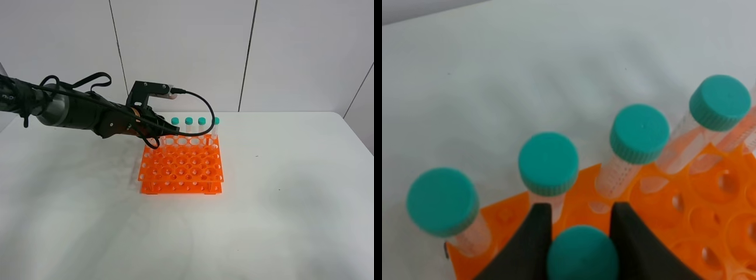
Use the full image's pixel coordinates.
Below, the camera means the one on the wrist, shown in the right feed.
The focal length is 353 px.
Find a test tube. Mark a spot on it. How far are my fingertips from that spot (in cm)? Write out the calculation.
Where the fingertips would meet: at (582, 228), depth ≈ 12.4 cm
Test tube: at (582, 254), depth ≈ 10.2 cm
Forward = object depth - fingertip depth = 10.2 - 12.4 = -2.2 cm
Right of the fingertips ≈ 0.0 cm
Down from the fingertips ≈ 0.2 cm
Straight-line distance = sqrt(forward^2 + right^2 + down^2) = sqrt((-2.2)^2 + 0.0^2 + 0.2^2) = 2.2 cm
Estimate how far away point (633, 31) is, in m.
0.333
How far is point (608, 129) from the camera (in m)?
0.283
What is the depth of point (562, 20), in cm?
32.7
